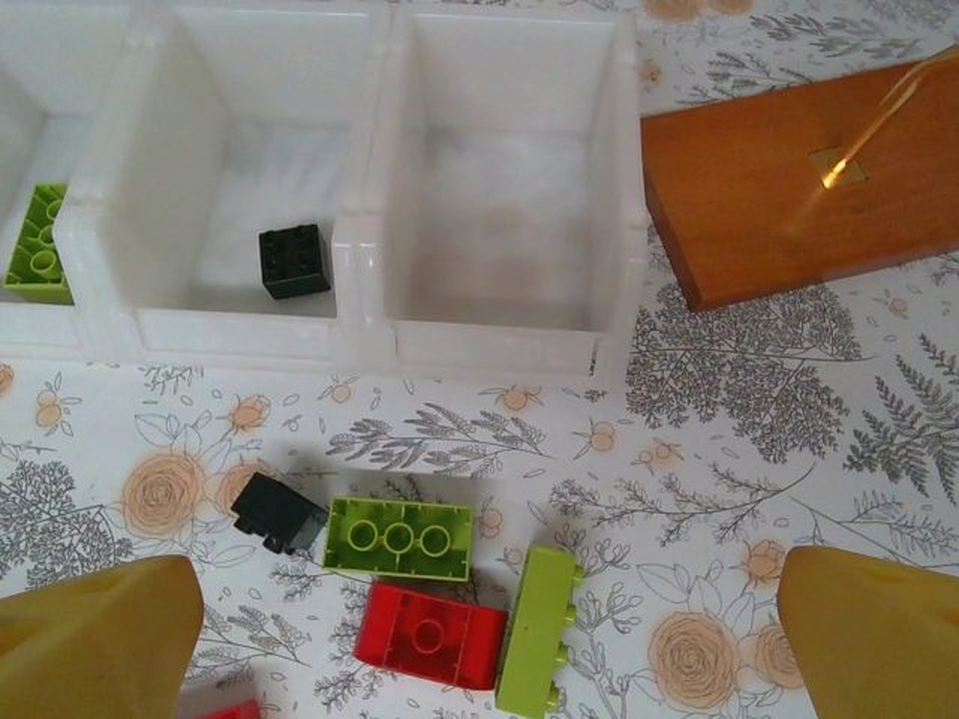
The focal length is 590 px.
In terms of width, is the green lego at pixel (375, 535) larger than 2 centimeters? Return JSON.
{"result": true}

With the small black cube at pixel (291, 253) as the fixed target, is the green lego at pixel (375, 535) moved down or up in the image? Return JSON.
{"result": "up"}

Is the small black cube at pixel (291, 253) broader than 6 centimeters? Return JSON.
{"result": false}

